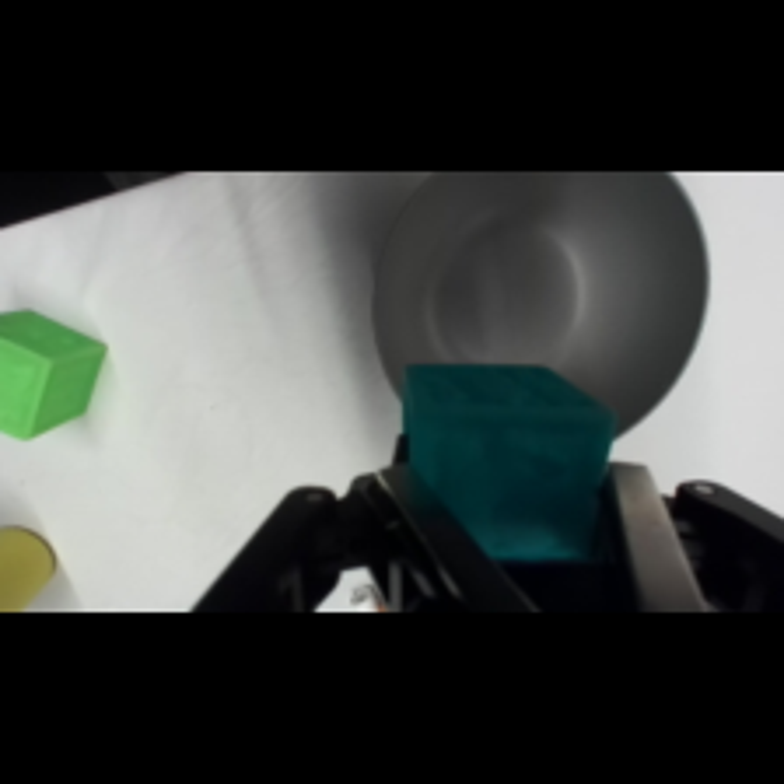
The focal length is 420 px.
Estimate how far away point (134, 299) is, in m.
0.285
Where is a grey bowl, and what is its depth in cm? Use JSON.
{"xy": [596, 278], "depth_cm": 26.9}
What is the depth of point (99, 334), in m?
0.291
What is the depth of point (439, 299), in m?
0.279
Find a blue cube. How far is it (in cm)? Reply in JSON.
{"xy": [519, 456], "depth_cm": 11.0}
